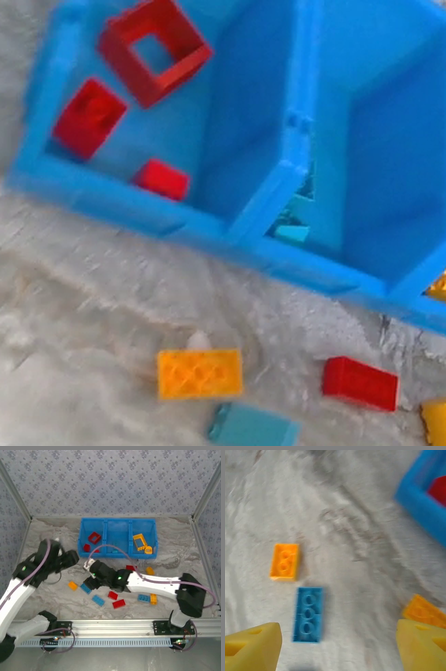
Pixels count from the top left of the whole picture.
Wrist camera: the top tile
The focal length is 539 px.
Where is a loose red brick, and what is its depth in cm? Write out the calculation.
Location: (360, 382)
Opposite edges: (355, 403), (367, 364)
Size in pixels = √((367 - 355)² + (403 - 364)²) = 41 px
True size ≈ 3.4 cm
Depth = focal length × true size / size in pixels = 539 × 3.4 / 41 = 44.7 cm
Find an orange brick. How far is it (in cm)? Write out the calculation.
Location: (198, 372)
Opposite edges: (199, 349), (199, 398)
Size in pixels = 398 - 349 = 49 px
True size ≈ 3.4 cm
Depth = focal length × true size / size in pixels = 539 × 3.4 / 49 = 37.4 cm
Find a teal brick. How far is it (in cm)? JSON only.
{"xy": [253, 432], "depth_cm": 37.0}
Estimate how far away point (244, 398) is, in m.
0.41
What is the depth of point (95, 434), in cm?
35.2
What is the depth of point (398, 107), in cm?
46.7
